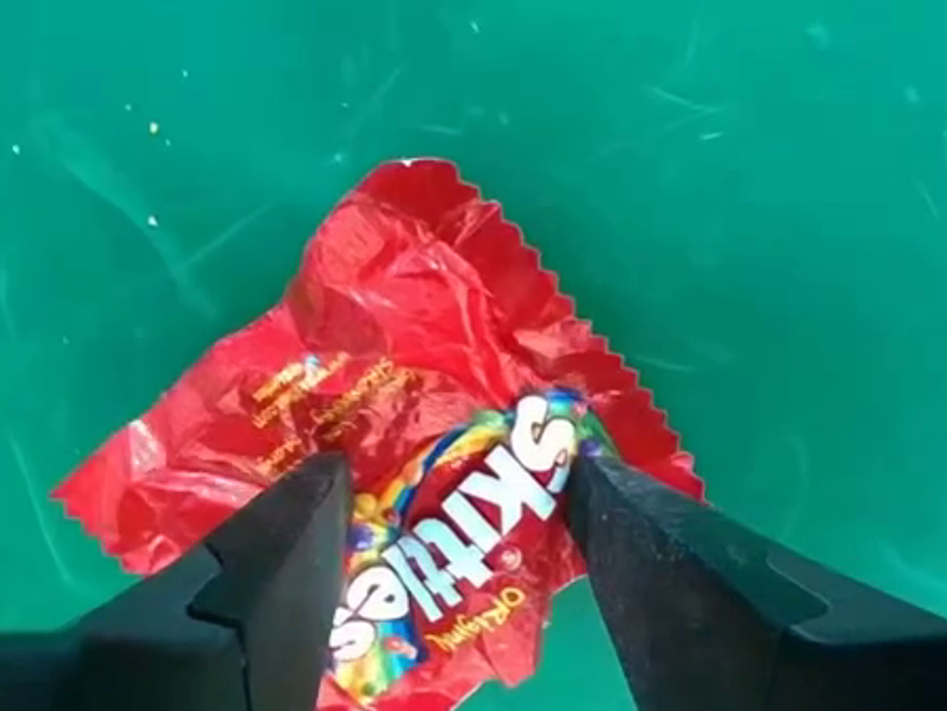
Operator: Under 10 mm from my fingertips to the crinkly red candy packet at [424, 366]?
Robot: no
